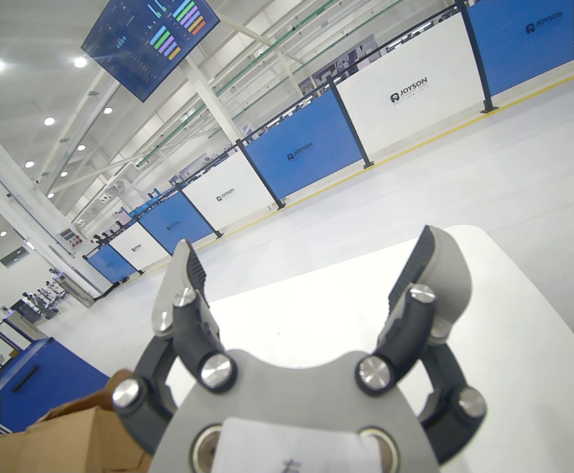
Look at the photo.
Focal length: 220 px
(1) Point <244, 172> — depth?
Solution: Approx. 3.42 m.
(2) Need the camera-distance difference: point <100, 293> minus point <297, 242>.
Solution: Approx. 2.57 m.
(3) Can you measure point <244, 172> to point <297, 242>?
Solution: Approx. 1.71 m.
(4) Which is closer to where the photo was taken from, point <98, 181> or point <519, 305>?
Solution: Point <519, 305>.
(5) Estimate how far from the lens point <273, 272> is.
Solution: Approx. 2.07 m.
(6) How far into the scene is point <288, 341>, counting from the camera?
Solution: Approx. 0.46 m.
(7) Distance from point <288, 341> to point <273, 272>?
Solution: Approx. 1.63 m.
